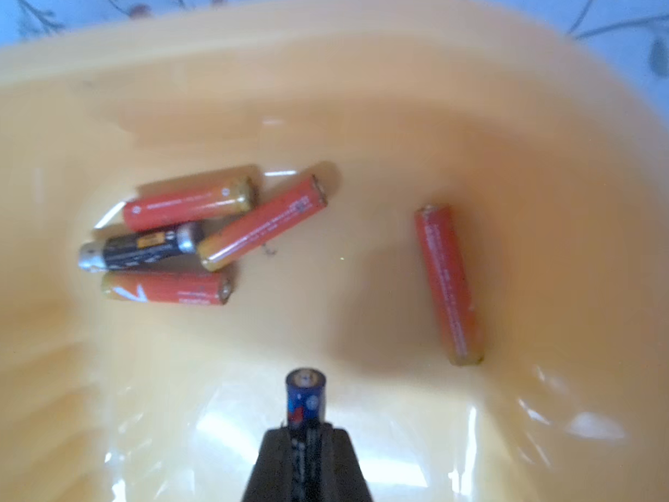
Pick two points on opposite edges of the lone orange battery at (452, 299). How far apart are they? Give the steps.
Actual size ≈ 4.5 cm
Endpoints: (430, 205), (468, 364)
Size in pixels = √((468 − 430)² + (364 − 205)²) = 163 px
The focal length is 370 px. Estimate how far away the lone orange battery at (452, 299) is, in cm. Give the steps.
Distance from the camera = focal length × actual size / size in pixels = 370 × 4.5 / 163 = 10.2 cm
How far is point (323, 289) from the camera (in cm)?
12.1
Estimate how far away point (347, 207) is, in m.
0.117
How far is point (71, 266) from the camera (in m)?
0.131
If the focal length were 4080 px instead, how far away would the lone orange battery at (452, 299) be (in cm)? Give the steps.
Distance from the camera = focal length × actual size / size in pixels = 4080 × 4.5 / 163 = 112.6 cm
